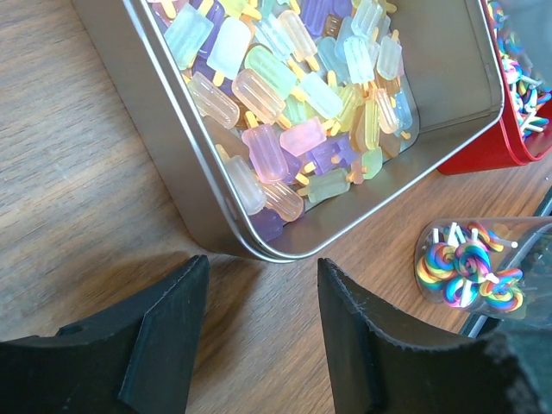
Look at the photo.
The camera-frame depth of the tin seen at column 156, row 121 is 12 cm.
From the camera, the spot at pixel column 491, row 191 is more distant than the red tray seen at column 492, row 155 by 7 cm.
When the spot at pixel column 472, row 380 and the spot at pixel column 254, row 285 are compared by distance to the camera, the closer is the spot at pixel column 472, row 380.
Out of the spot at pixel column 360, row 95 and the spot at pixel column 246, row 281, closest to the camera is the spot at pixel column 246, row 281.
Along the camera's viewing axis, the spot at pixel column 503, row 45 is 30 cm out.
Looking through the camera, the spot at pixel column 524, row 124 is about 27 cm away.
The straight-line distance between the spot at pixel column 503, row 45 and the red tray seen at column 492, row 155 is 15 cm.
